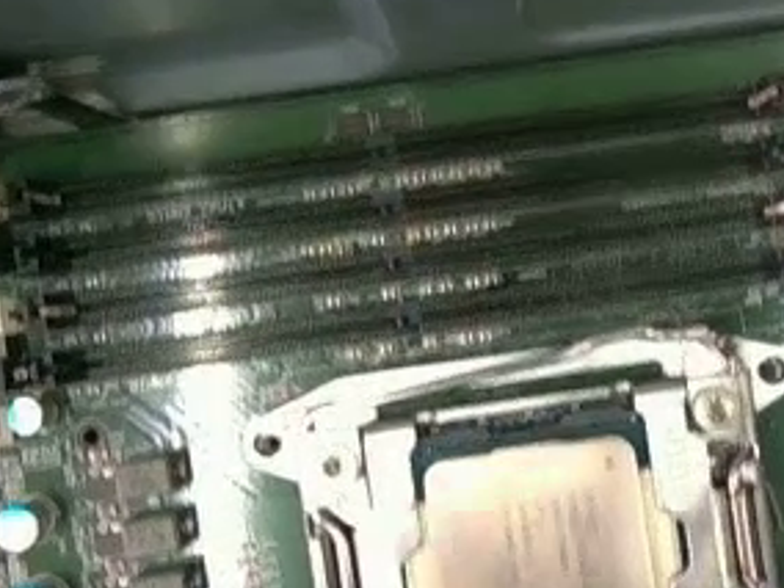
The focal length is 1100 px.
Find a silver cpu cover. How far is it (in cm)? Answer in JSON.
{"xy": [528, 512], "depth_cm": 19.5}
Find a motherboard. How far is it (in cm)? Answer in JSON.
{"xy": [56, 429], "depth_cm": 20.0}
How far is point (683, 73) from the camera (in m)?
0.203
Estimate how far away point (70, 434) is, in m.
0.200
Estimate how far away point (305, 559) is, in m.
0.201
